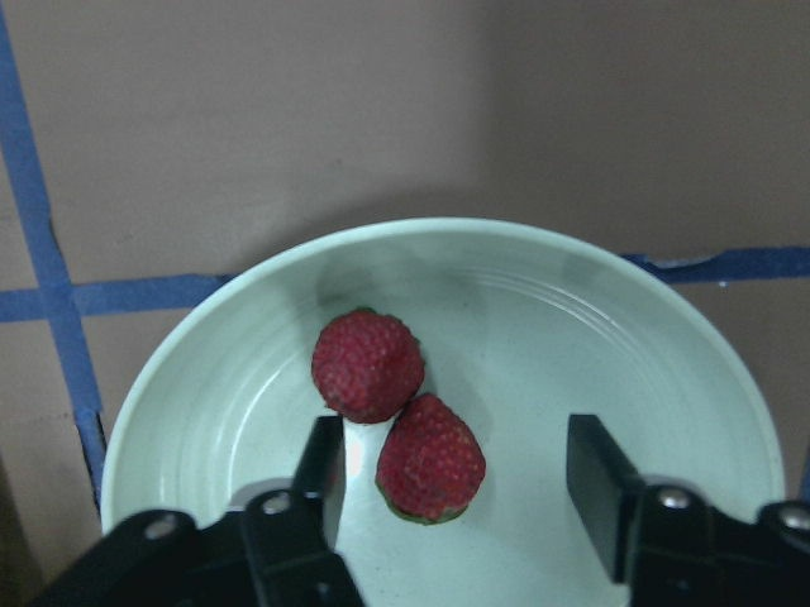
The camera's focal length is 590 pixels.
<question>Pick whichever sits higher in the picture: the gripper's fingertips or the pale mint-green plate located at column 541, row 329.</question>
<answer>In the picture, the pale mint-green plate located at column 541, row 329 appears higher than the gripper's fingertips.</answer>
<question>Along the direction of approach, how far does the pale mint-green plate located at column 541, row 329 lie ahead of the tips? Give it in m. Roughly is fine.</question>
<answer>That'd be 0.03 m.</answer>
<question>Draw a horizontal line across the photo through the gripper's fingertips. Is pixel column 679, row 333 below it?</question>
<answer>No.</answer>
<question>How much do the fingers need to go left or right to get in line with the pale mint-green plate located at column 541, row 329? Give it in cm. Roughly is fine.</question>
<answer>Best guess: 3 cm right.</answer>
